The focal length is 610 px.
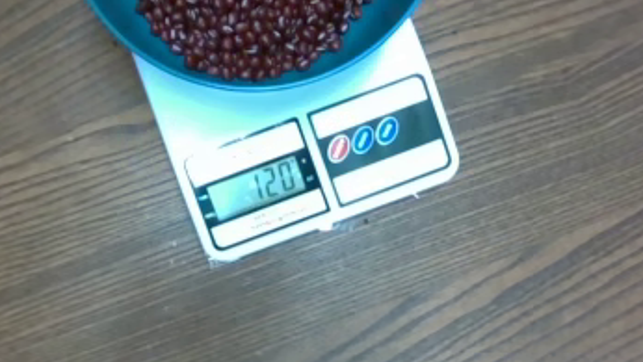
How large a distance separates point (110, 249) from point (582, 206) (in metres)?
0.278

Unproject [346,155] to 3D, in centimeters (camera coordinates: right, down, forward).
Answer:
(1.3, -1.4, 34.4)

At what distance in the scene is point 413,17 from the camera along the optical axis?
37.5 centimetres

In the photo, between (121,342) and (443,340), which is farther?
(443,340)

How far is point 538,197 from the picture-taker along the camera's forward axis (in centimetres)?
37.4

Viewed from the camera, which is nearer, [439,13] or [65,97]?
[65,97]

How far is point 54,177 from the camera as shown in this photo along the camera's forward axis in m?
0.341

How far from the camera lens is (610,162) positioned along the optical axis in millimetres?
381

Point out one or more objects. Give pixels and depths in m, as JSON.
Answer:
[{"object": "scale", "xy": [296, 166], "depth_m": 0.340}]

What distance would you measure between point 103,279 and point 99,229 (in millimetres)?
30

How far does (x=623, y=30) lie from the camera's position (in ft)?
1.278

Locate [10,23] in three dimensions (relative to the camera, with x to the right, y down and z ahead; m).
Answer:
(-0.188, -0.096, 0.346)

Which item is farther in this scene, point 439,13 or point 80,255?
point 439,13

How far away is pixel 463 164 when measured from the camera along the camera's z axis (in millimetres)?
371

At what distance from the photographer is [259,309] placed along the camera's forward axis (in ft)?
1.142

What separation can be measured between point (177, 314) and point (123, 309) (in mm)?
32

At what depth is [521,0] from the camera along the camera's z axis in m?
0.384

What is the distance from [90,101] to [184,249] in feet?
0.346
